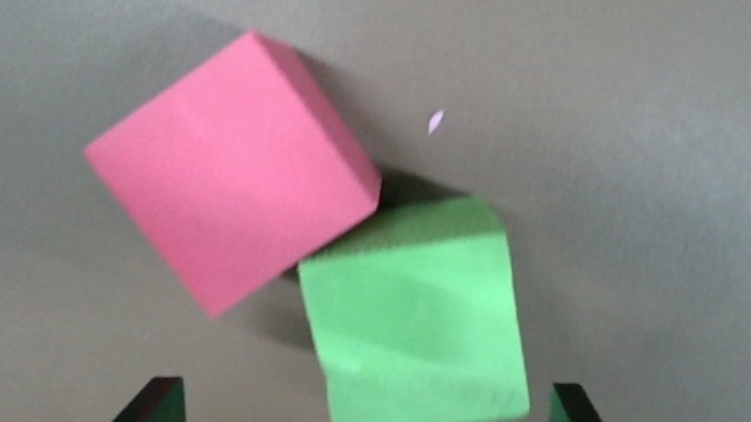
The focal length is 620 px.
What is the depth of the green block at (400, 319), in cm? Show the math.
True size ≈ 6.0 cm
Endpoints: (311, 333), (515, 303)
Size in pixels = √((515 − 311)² + (333 − 303)²) = 206 px
Depth = focal length × true size ÷ size in pixels = 620 × 6.0 ÷ 206 = 18.1 cm
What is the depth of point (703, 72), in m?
0.231
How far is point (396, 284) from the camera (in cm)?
17.8
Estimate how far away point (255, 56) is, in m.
0.167
